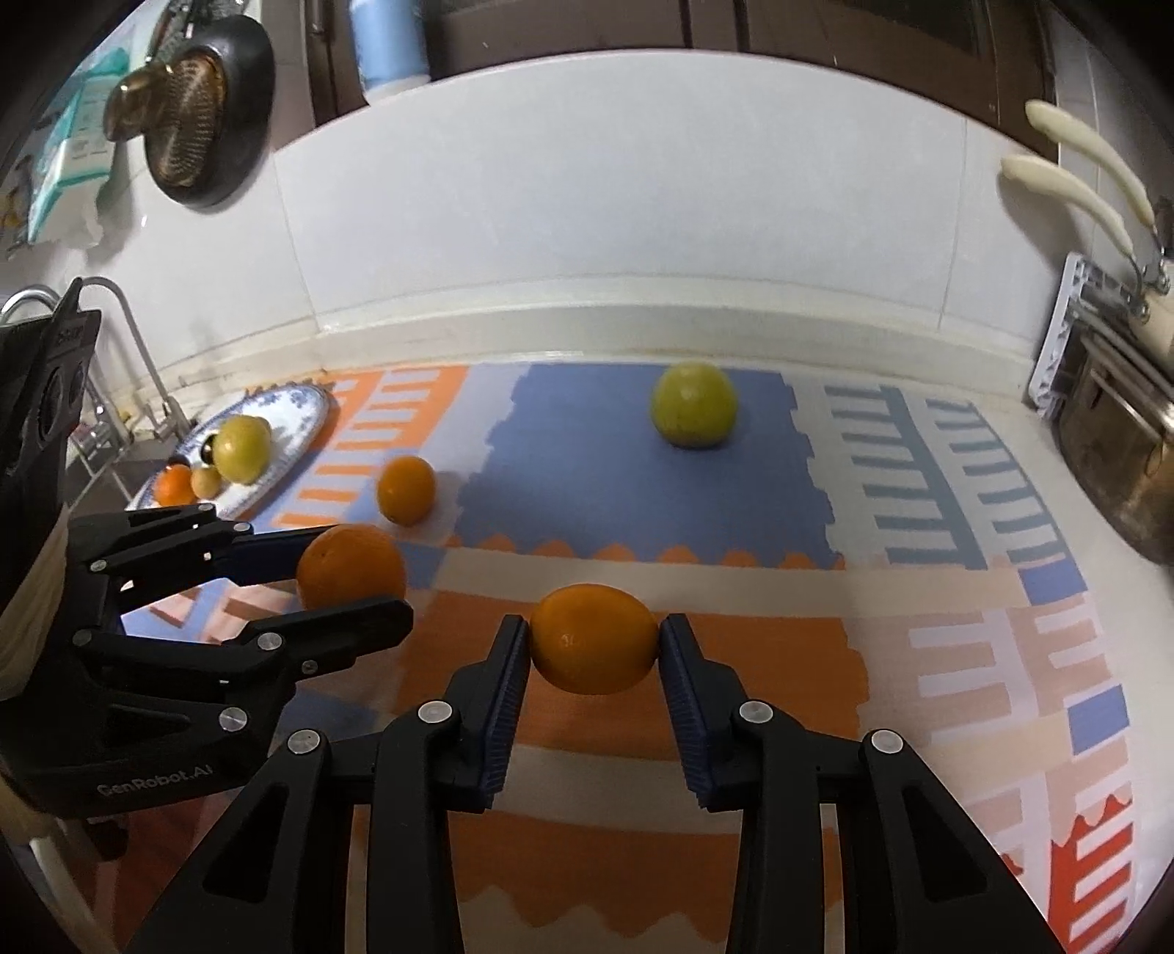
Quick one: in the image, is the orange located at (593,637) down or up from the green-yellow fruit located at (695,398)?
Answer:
down
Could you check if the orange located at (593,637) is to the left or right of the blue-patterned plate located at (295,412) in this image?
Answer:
right
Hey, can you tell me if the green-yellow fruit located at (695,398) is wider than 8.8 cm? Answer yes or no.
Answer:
no
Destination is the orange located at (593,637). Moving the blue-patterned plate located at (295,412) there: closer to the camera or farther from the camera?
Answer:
closer
